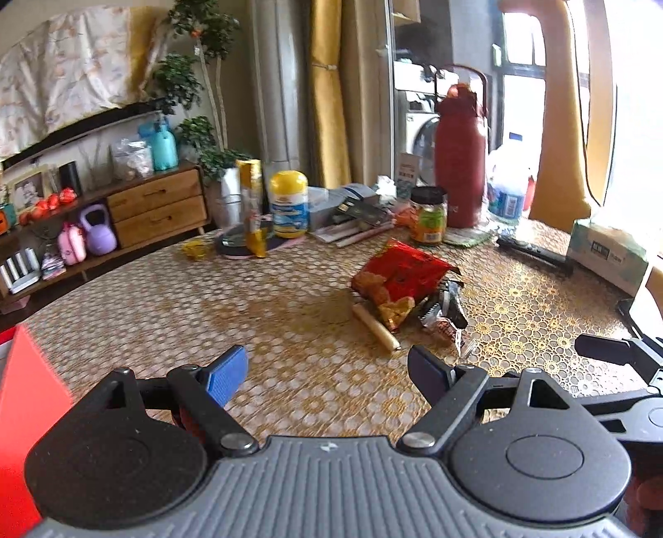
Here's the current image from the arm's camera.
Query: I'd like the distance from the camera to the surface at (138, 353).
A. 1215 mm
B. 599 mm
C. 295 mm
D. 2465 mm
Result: C.
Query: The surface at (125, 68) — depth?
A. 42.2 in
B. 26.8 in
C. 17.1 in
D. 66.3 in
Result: A.
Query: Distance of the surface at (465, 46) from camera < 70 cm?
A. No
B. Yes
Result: A.
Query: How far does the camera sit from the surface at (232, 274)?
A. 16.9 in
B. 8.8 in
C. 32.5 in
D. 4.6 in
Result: A.
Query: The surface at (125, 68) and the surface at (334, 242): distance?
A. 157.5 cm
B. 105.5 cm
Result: A.
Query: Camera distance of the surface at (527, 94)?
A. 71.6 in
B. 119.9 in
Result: A.
